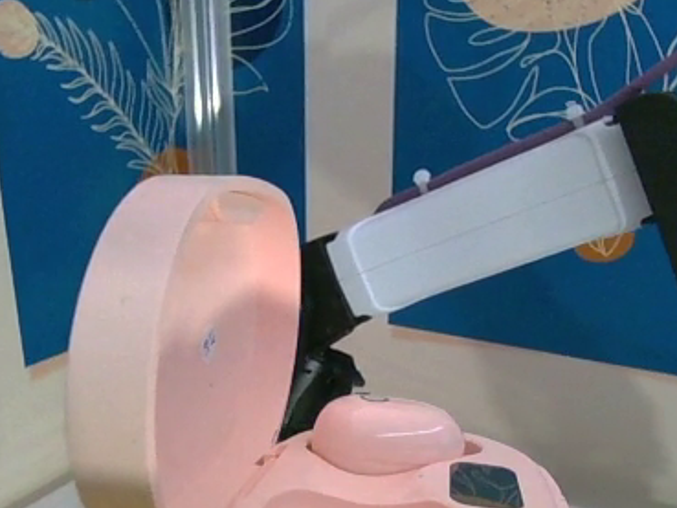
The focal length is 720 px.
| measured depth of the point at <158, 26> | 82.6 cm |
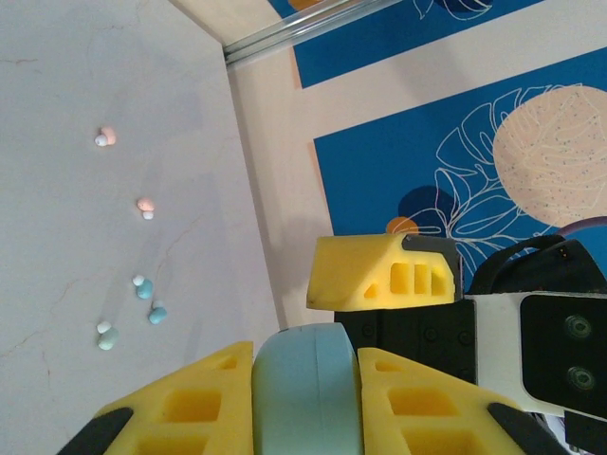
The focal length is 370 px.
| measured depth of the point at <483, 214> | 67.4 cm |
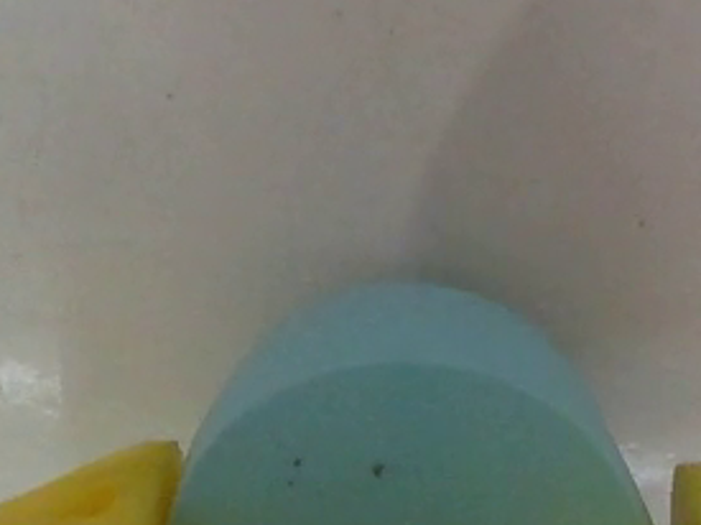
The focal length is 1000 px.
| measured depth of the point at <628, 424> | 11.4 cm |
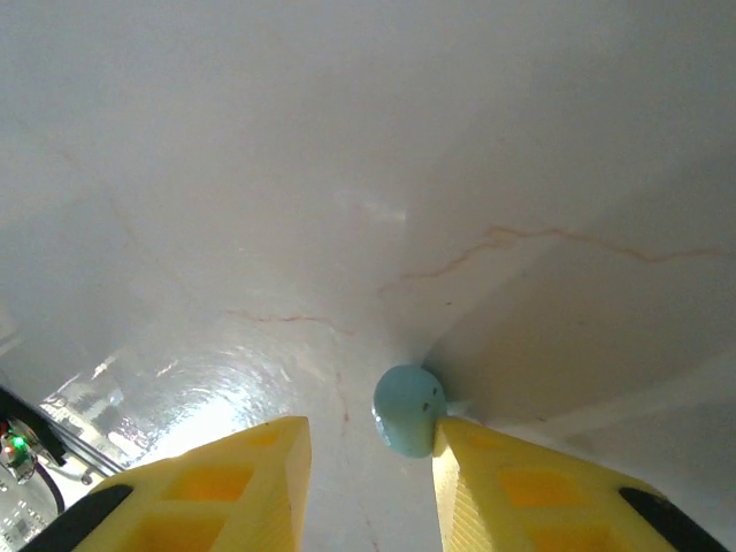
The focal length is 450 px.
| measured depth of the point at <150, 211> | 11.7 cm |
